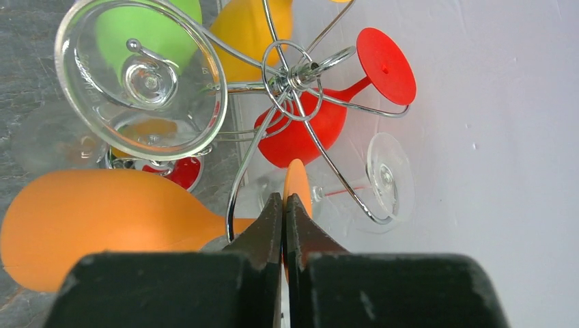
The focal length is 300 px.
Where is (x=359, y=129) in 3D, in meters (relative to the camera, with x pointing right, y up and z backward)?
(0.096, 0.047, -0.395)

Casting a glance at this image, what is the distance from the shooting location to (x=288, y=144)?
1.050ft

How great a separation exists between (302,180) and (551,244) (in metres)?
0.243

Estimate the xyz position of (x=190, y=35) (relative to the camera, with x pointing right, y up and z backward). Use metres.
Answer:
(-0.045, 0.060, -0.136)

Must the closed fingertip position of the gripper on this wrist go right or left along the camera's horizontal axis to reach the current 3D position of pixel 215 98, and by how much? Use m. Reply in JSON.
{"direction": "left", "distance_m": 0.034}

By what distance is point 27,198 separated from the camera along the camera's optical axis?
0.169 meters

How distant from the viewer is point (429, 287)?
1.25 inches

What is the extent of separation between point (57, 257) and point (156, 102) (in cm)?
10.7

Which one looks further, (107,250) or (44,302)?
(44,302)

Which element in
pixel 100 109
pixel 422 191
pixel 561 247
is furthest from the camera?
pixel 422 191

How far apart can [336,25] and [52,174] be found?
37.7 cm

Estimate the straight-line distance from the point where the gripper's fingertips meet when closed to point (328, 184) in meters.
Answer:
0.297

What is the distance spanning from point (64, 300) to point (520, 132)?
33.2 centimetres

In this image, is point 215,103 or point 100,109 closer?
point 100,109

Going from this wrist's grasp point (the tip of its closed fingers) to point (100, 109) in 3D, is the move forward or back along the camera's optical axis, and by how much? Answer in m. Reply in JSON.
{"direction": "back", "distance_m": 0.036}

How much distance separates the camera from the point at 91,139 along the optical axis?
1.277 ft

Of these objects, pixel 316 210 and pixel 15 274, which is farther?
pixel 316 210

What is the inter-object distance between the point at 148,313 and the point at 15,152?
1.442 feet

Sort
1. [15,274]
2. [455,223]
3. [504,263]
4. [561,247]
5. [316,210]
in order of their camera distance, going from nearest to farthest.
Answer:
[15,274] < [561,247] < [504,263] < [455,223] < [316,210]

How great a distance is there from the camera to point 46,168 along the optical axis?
360 mm

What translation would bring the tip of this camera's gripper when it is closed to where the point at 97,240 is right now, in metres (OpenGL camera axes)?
(-0.101, -0.024, -0.007)

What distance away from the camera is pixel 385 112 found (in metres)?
0.352

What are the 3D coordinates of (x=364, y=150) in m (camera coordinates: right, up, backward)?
(0.102, 0.019, -0.391)

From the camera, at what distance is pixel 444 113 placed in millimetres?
312

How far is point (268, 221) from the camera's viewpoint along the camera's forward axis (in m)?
0.104

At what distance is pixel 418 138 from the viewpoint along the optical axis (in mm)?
336

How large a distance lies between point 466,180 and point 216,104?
0.271m
